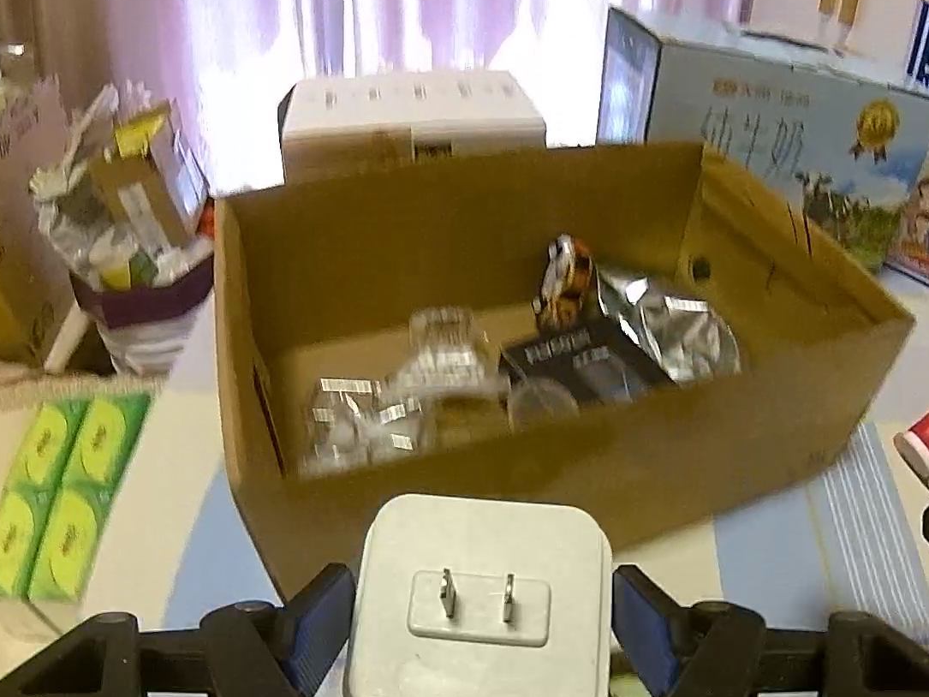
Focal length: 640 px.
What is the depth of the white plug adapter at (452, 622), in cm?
12.9
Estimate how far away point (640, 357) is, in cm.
37.2
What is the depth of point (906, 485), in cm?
37.1
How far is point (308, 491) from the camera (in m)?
0.204
